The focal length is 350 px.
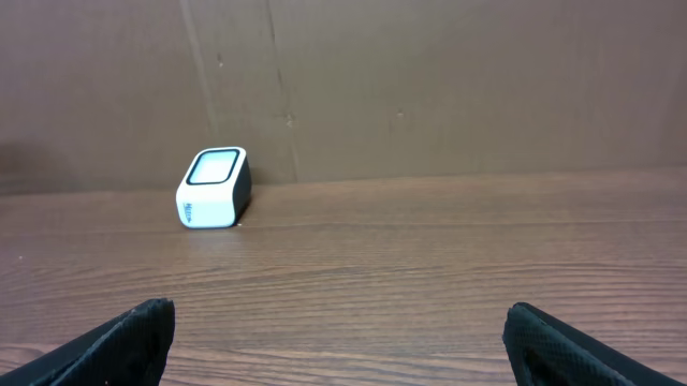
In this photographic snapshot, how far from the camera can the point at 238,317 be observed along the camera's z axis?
0.35 metres

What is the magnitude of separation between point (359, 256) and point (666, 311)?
0.29m

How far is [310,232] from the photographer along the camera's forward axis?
48.4cm

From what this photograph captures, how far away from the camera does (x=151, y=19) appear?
1.835 ft

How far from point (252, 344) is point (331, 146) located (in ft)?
1.23

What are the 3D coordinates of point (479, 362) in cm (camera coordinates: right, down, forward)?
(11.0, 13.6, 27.5)

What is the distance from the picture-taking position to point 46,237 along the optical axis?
0.55m

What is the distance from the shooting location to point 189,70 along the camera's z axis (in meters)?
0.59

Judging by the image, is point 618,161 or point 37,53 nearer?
point 618,161

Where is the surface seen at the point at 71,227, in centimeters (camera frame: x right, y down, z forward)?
(-44.7, 6.0, 57.4)

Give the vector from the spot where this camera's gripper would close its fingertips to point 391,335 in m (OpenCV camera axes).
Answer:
(0.045, 0.093, 0.215)

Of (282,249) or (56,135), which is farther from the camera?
(56,135)

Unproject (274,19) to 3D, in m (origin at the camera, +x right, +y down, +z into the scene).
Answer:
(-0.103, -0.267, 0.537)

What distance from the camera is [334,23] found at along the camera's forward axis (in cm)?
52.9

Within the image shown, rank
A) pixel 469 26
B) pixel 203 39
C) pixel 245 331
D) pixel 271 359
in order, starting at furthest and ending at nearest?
1. pixel 203 39
2. pixel 469 26
3. pixel 245 331
4. pixel 271 359

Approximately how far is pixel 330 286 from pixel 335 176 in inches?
11.48

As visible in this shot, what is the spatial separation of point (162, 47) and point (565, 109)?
658 millimetres

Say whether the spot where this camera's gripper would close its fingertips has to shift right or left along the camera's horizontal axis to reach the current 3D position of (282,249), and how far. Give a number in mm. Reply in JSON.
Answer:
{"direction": "left", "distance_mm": 74}

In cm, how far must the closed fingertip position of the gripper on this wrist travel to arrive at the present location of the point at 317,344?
23.7

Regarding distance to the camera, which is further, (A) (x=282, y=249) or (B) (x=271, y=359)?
(A) (x=282, y=249)

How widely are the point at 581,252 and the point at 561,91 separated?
275 millimetres

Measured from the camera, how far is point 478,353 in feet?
0.93

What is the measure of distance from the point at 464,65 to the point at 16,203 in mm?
891

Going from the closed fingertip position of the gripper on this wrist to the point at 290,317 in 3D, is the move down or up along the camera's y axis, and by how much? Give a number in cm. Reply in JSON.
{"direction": "down", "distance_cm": 8.9}

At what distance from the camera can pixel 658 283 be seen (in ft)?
1.09

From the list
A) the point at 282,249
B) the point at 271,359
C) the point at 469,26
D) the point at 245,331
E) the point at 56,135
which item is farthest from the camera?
the point at 56,135

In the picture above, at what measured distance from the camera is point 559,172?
574mm
